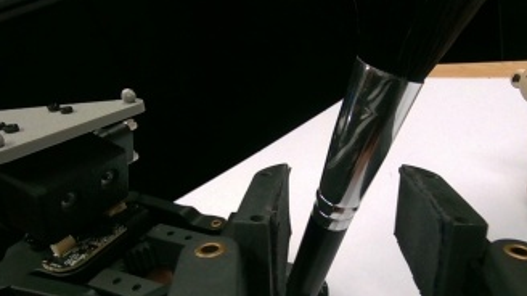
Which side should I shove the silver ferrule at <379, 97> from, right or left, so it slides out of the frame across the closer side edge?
left

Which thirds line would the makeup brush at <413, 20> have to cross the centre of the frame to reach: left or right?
left

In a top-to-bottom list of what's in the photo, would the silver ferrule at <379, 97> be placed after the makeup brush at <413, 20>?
yes

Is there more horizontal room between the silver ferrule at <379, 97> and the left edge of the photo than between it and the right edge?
yes

